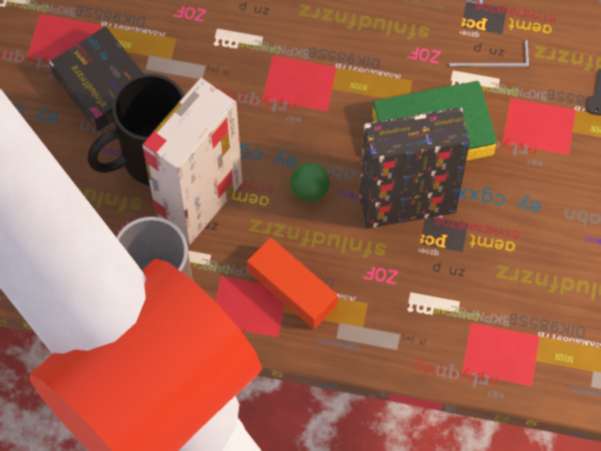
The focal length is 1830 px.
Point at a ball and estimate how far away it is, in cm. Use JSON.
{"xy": [310, 181], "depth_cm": 180.0}
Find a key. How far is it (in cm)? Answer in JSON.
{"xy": [595, 99], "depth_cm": 187.3}
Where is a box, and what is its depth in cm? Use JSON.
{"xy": [194, 159], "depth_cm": 167.1}
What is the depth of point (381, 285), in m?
1.799
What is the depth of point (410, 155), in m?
1.676
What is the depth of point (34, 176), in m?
1.221
